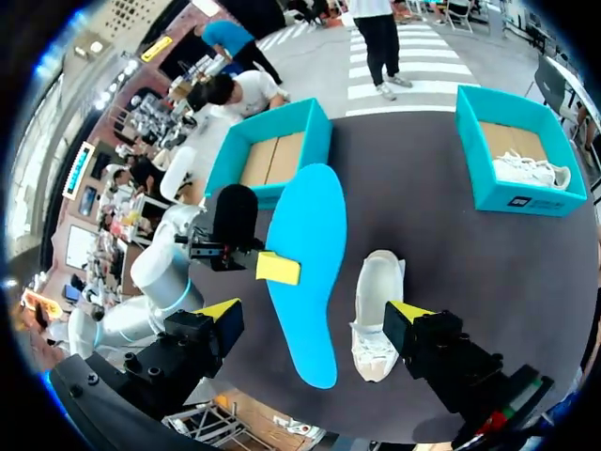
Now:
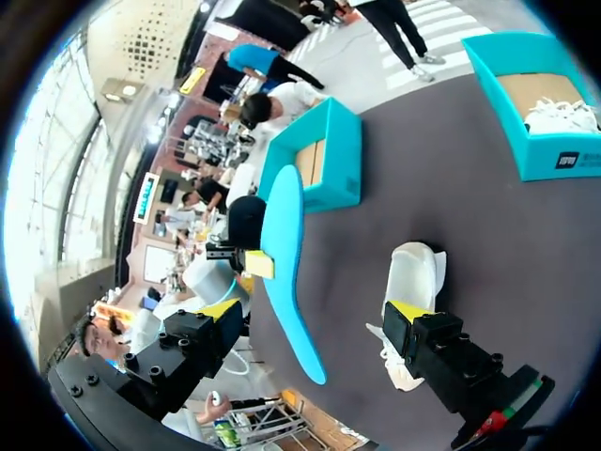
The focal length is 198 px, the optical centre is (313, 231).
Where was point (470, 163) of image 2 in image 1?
[434, 187]
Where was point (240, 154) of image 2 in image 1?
[178, 136]
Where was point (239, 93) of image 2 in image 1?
[194, 72]
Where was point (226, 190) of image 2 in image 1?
[161, 172]
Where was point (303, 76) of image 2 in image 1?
[266, 67]
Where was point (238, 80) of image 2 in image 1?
[198, 58]
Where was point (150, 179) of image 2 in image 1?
[86, 150]
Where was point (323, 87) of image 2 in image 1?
[281, 82]
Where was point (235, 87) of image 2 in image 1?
[191, 65]
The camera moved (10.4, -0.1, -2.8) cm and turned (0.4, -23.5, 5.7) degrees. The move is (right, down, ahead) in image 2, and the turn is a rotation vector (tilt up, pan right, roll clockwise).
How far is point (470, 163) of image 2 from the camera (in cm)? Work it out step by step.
Same point in image 1: (434, 187)
Lens distortion: too large to triangulate
Depth ≈ 29.4 cm
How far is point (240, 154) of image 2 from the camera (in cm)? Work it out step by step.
Same point in image 1: (178, 136)
Lens distortion: too large to triangulate
Depth ≈ 408.3 cm
